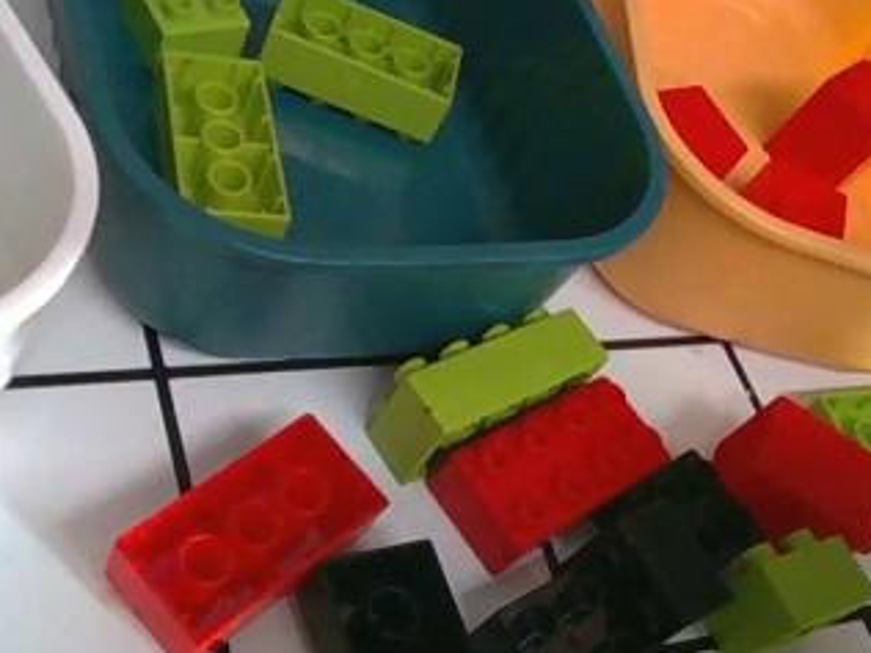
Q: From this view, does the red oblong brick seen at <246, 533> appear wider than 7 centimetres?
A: No
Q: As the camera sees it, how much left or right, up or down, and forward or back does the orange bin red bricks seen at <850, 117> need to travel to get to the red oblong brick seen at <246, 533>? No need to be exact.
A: Left: 22 centimetres; down: 14 centimetres; back: 14 centimetres
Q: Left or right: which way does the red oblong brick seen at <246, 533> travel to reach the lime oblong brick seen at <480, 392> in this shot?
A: Right
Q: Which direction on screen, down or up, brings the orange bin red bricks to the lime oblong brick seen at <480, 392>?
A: Down
